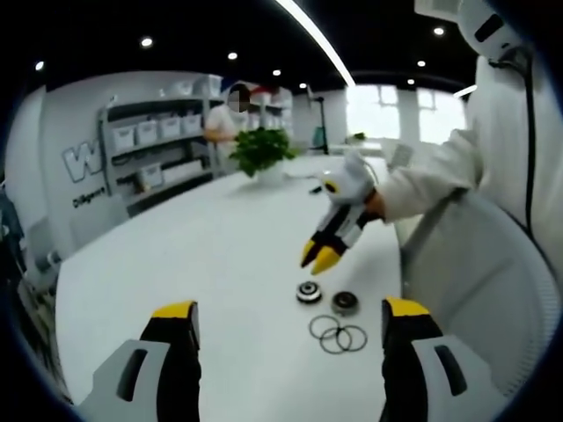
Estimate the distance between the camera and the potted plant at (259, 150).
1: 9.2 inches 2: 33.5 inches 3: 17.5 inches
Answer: 2
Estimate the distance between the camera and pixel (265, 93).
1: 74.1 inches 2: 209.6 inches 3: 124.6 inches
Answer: 3
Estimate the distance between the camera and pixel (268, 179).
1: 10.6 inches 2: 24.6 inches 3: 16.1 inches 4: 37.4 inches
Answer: 4
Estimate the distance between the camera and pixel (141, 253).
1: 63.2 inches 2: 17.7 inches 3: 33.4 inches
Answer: 2
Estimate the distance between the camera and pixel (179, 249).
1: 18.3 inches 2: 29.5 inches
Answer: 1
